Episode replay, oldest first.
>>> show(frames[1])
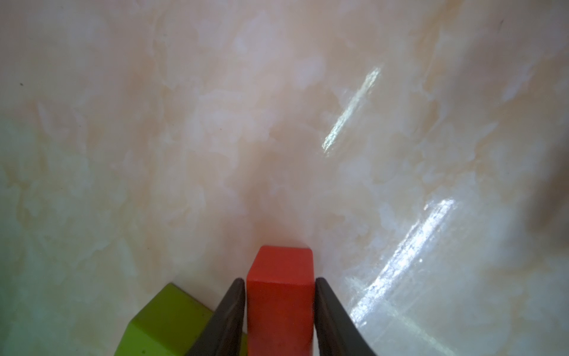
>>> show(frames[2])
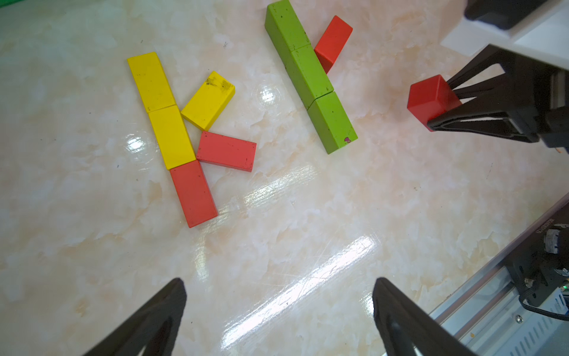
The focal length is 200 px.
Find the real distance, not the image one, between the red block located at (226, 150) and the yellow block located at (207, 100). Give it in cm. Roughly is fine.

6 cm

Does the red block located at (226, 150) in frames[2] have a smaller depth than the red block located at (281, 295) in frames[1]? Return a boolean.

False

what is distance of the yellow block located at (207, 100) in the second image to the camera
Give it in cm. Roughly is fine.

22 cm

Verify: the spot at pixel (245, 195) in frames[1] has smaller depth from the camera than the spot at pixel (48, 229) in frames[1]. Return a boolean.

True

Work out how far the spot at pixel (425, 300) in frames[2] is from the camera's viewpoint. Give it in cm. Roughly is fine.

25 cm

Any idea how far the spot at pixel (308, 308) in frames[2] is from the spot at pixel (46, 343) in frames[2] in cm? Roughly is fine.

24 cm

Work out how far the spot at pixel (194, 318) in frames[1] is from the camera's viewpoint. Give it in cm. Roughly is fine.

11 cm

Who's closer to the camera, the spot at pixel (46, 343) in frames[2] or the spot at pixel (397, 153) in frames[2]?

The spot at pixel (46, 343) in frames[2]

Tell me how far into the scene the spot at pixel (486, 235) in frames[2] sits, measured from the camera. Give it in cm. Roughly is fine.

29 cm

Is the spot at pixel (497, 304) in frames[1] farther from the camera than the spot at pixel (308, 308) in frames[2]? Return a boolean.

False

